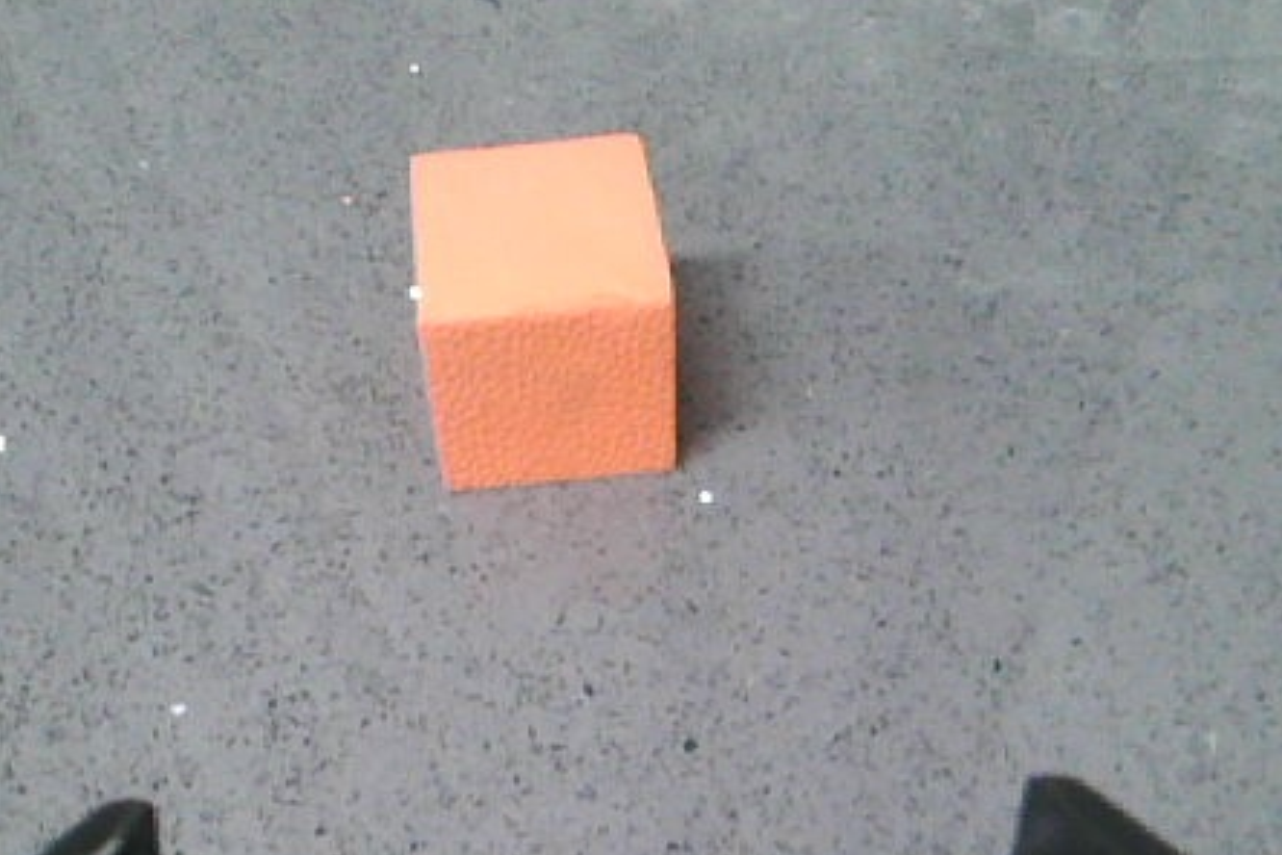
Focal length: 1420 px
[request] Determine whether the orange cube at (538, 238) is wider than 10 cm. Write 1 for yes and 0 for no.
[reply] 0
[request] Along whichever side is longest, how long is the orange cube at (538, 238)?
[reply] ~8.3 cm
[request] Let me know the depth of the orange cube at (538, 238).
[reply] ~33.6 cm
